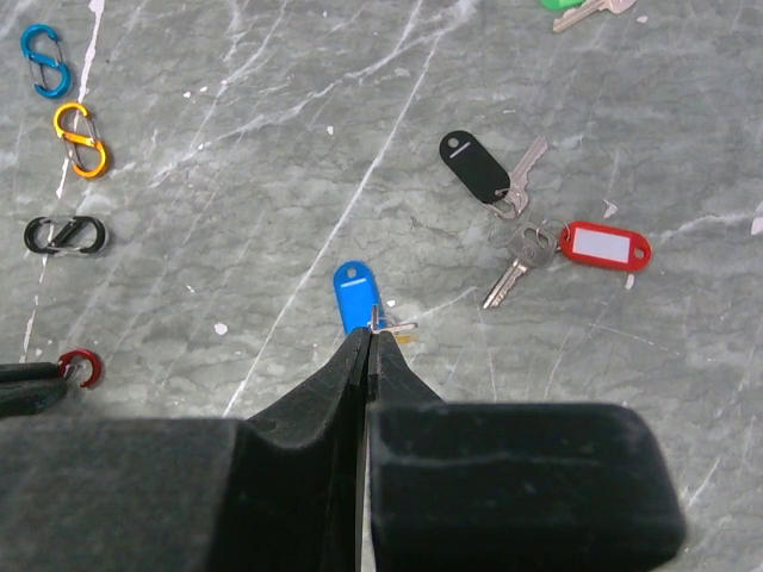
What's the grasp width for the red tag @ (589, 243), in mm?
22 mm.
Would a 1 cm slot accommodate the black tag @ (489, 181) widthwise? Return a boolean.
False
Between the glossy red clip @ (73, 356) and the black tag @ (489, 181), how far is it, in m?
0.259 m.
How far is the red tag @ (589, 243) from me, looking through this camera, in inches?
9.9 in.
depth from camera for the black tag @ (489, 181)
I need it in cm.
26.0 cm.
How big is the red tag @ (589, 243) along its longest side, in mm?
48 mm.
